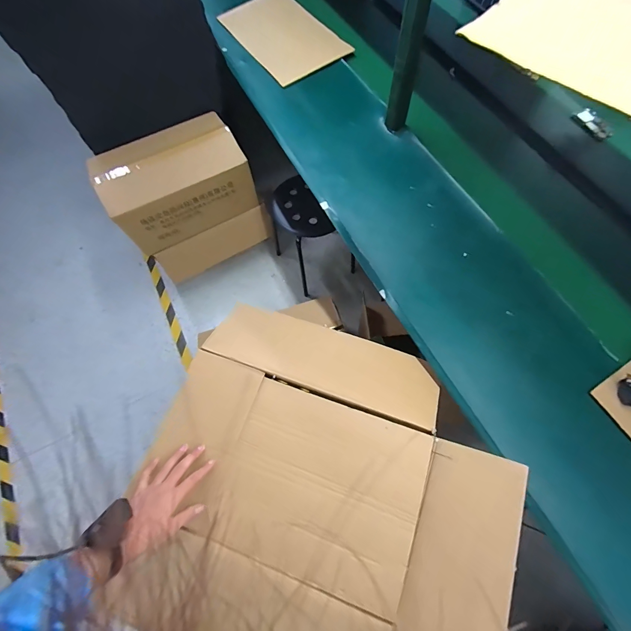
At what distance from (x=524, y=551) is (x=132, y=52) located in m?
2.154

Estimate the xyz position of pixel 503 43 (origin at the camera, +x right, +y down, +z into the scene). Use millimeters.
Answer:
(265, -381, 448)

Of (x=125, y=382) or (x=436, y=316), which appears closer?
(x=436, y=316)

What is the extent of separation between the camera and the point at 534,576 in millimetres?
1084

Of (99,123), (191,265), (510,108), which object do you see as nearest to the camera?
(510,108)

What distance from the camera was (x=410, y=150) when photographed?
97.5 cm

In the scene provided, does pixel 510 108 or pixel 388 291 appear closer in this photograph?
pixel 388 291

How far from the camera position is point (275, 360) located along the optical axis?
797 mm

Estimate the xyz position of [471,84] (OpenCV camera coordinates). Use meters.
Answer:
(0.540, -0.797, 1.114)

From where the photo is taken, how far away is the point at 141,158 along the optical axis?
1276mm

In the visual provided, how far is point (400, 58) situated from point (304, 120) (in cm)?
34.8

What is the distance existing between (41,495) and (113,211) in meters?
1.396

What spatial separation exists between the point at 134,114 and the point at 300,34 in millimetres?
689

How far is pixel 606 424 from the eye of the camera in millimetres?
673

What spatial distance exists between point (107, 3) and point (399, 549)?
1625mm

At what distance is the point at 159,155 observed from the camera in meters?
1.270

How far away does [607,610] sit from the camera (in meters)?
0.581

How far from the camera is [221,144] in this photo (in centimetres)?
126.1

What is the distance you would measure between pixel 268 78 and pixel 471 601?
1.530 metres

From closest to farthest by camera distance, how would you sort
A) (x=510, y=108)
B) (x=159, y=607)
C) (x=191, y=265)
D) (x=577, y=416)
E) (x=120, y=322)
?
(x=159, y=607) < (x=577, y=416) < (x=510, y=108) < (x=191, y=265) < (x=120, y=322)

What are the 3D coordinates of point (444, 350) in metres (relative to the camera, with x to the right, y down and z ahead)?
(0.298, 0.077, 0.772)

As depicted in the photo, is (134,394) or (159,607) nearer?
(159,607)

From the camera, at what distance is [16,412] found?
1673 mm
